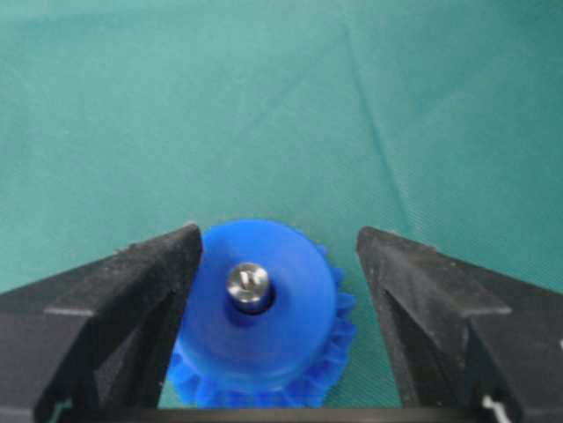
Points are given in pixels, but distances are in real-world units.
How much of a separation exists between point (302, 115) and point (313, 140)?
15 millimetres

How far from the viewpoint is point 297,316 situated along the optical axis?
0.539ft

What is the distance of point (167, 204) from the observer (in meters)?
0.23

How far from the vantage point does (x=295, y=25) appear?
0.29 m

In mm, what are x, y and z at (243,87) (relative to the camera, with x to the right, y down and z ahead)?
(-16, -61, 266)

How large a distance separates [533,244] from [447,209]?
0.120 feet

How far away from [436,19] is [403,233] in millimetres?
128

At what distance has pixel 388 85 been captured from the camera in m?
0.27

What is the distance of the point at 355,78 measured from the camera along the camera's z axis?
271 millimetres

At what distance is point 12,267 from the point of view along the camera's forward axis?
8.61 inches

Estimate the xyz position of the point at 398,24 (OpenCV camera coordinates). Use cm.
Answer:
(6.1, -9.9, 29.0)

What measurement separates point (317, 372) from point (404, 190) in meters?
0.10

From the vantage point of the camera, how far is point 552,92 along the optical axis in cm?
27.2

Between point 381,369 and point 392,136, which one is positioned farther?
point 392,136

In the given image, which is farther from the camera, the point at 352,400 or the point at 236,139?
the point at 236,139

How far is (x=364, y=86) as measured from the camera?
0.27m
